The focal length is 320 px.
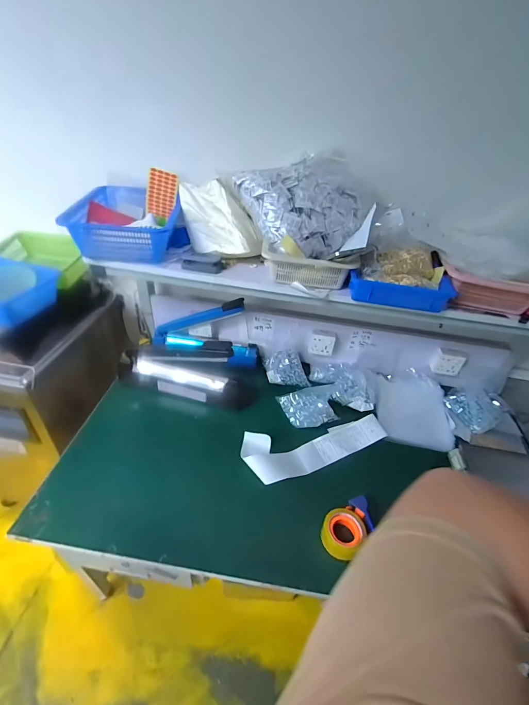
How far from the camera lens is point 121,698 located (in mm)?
1025

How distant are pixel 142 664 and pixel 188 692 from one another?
0.176 meters

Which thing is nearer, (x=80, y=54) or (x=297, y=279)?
(x=297, y=279)

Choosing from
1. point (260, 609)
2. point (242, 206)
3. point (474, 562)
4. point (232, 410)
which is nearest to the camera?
point (474, 562)

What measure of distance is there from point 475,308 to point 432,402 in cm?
44.2

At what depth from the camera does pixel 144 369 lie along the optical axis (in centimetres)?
103.8

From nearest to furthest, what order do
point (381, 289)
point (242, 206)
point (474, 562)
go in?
1. point (474, 562)
2. point (381, 289)
3. point (242, 206)

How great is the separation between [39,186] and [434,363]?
2065 millimetres

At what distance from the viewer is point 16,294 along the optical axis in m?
0.938

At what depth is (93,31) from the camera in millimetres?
1342

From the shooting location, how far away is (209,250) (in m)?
0.870

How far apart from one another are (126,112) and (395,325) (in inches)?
60.84

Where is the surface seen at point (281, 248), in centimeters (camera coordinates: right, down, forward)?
(4.1, -25.3, 78.9)

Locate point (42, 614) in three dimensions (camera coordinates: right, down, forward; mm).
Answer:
(-796, 936, 1160)

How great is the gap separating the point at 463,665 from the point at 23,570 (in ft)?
5.393

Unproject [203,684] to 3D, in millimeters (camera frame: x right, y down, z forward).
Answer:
(-201, 1100, 1075)

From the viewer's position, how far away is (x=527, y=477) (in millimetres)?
853

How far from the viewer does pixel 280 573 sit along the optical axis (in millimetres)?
767

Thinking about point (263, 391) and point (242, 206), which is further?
point (263, 391)

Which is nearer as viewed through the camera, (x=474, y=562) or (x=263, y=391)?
(x=474, y=562)

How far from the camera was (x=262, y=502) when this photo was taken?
85.7cm

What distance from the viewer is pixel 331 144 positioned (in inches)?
50.87

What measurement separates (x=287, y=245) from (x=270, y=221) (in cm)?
7.3
